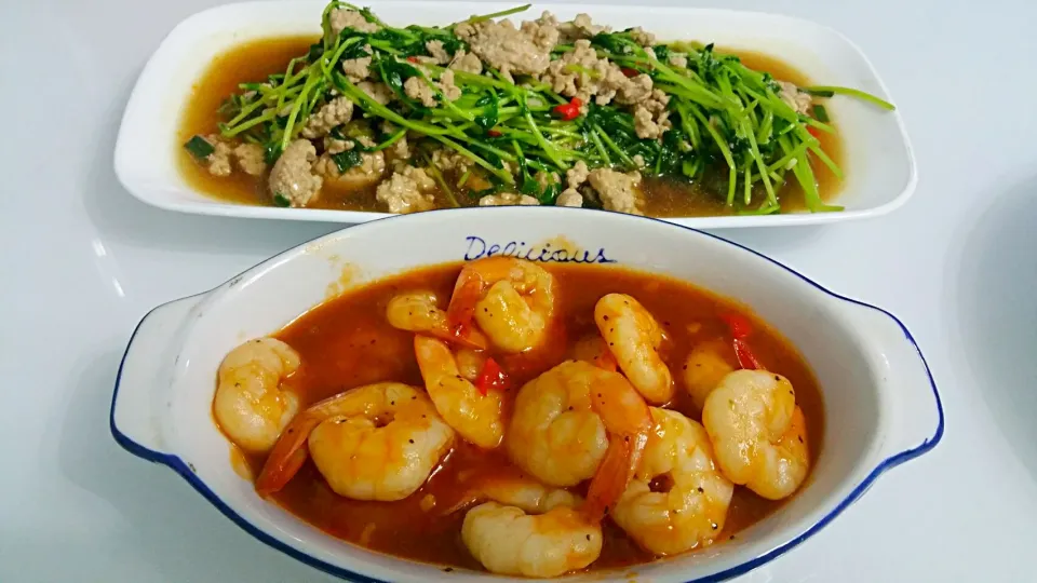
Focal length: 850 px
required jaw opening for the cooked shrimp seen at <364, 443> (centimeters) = 3.0
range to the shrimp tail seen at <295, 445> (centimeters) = 23.4
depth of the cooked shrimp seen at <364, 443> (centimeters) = 22.6
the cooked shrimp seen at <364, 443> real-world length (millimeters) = 50
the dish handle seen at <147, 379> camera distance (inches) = 8.7
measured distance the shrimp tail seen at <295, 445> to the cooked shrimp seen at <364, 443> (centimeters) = 2.2
